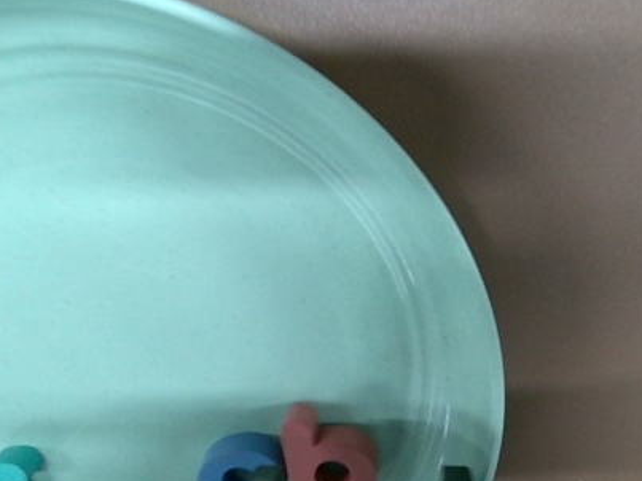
The camera depth at the round mint-green plate at (126,195) is 6.3 inches.
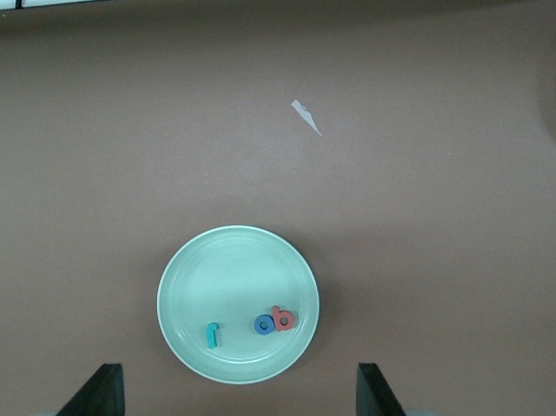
The camera depth at the paper scrap at (306,116) is 19.4 inches.
